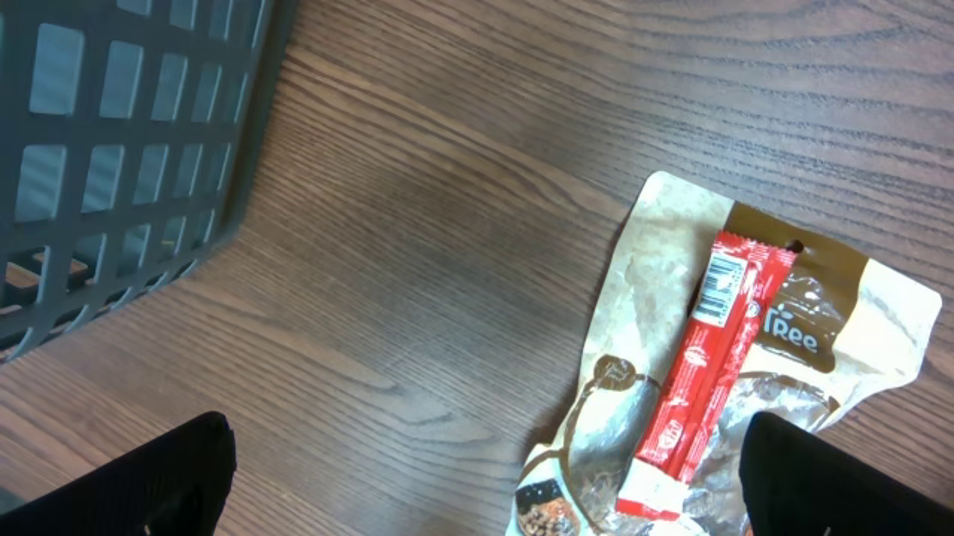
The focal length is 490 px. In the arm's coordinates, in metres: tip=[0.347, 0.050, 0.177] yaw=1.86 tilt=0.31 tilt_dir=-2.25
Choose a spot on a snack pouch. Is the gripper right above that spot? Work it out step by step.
Snack pouch: pixel (836, 350)
Where the gripper would land: (535, 266)
Offset right in the image: about 0.147 m
Offset up in the image: about -0.030 m
Image right, in the arm's axes = (cos(yaw), sin(yaw)) = (cos(1.86), sin(1.86)) = (-0.285, 0.958)
Image up, in the arm's axes = (-sin(yaw), cos(yaw)) = (-0.958, -0.285)
Move = offset right * image right + offset up * image up = 0.147 * (-0.285, 0.958) + (-0.030) * (-0.958, -0.285) = (-0.013, 0.149) m
Target = tip + move = (0.347, 0.050) + (-0.013, 0.149) = (0.334, 0.199) m
Distance to move = sqrt((-0.013)^2 + 0.149^2) = 0.150 m
Lined up (within 0.02 m)? 0.150 >= 0.02, so no
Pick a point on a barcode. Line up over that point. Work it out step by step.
Barcode: pixel (726, 267)
Where the gripper would land: (535, 266)
Offset right in the image: about 0.090 m
Offset up in the image: about 0.011 m
Image right, in the arm's axes = (cos(yaw), sin(yaw)) = (cos(1.86), sin(1.86)) = (-0.285, 0.958)
Image up, in the arm's axes = (-sin(yaw), cos(yaw)) = (-0.958, -0.285)
Move = offset right * image right + offset up * image up = 0.090 * (-0.285, 0.958) + 0.011 * (-0.958, -0.285) = (-0.036, 0.083) m
Target = tip + move = (0.347, 0.050) + (-0.036, 0.083) = (0.311, 0.133) m
Distance to move = sqrt((-0.036)^2 + 0.083^2) = 0.090 m
Lined up before moving (within 0.02 m)? 0.090 >= 0.02, so no
